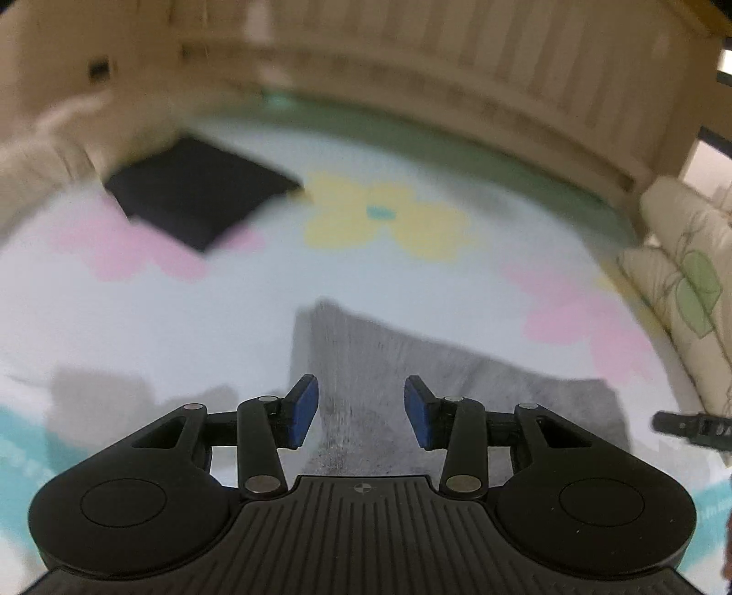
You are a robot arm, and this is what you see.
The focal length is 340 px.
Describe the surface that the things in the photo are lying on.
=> They are lying on a bed covered with a white blanket that has large pink and yellow flowers.
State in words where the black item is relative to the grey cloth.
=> The black item is behind the grey cloth and to its left.
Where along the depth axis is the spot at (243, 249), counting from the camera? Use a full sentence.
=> The spot at (243, 249) has a depth from the camera of 13.4 inches.
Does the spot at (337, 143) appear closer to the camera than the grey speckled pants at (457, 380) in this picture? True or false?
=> False
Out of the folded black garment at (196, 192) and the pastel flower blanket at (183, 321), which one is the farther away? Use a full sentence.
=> Comparing the pastel flower blanket at (183, 321) and the folded black garment at (196, 192), the more distant object is the folded black garment.
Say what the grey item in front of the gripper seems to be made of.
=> It seems to be made of soft, speckled grey fabric.
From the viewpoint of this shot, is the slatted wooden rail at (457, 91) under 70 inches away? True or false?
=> True
